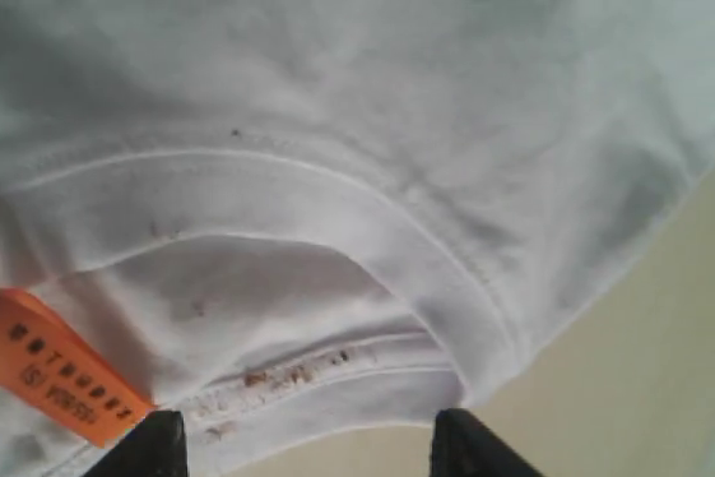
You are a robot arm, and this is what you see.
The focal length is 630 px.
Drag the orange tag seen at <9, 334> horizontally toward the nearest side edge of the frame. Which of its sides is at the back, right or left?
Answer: right
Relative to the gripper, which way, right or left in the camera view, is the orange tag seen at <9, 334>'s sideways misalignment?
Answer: left
